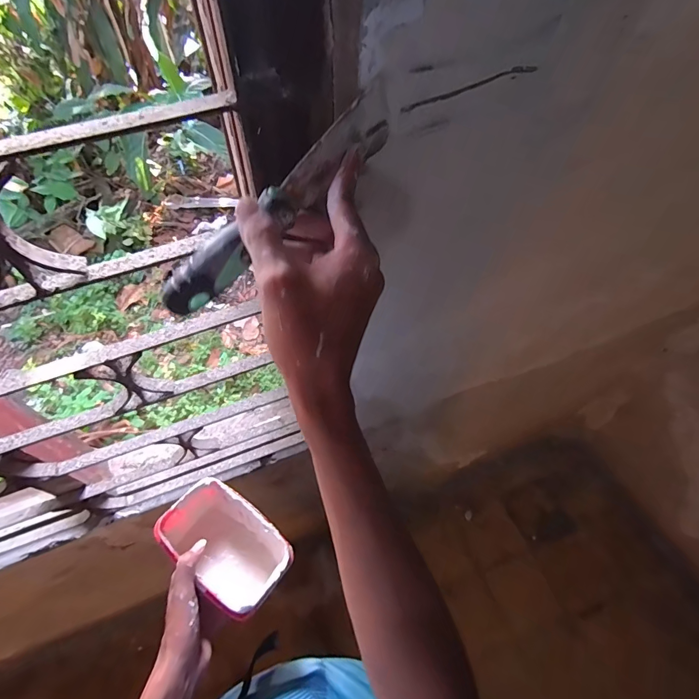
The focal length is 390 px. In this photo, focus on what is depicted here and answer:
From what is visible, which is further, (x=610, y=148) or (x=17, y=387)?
(x=610, y=148)

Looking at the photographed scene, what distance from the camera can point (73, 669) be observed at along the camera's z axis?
1222 mm

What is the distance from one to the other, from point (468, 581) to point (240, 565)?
130.6 centimetres

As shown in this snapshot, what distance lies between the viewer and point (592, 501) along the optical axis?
1540 mm

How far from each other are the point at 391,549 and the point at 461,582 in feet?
4.865

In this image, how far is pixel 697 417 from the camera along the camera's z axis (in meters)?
1.276

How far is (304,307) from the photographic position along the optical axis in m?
0.228

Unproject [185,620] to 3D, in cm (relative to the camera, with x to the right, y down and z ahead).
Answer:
(-17.7, 28.9, 40.5)

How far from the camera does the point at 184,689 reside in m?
0.387

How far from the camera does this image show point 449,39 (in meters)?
0.253

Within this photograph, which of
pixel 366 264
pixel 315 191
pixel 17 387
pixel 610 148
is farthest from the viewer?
pixel 610 148

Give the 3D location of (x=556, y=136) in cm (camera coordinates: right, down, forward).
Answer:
(17.7, -18.5, 35.8)

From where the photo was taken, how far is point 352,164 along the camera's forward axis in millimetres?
260

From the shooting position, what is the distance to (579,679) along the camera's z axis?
1358 millimetres

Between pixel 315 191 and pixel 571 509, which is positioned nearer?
pixel 315 191

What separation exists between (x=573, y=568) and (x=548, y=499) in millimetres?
241

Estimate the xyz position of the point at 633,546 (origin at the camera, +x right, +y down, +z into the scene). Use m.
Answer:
(0.987, 0.696, 1.455)

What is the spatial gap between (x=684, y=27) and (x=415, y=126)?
23.7 centimetres

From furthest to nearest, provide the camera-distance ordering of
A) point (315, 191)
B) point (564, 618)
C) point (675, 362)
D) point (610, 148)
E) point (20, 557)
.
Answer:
point (564, 618) > point (675, 362) > point (20, 557) > point (610, 148) > point (315, 191)

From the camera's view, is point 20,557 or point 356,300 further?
point 20,557

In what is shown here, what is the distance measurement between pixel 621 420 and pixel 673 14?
4.873 ft

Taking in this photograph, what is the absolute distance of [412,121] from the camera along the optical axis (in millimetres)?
288

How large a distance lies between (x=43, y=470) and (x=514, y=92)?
0.653m
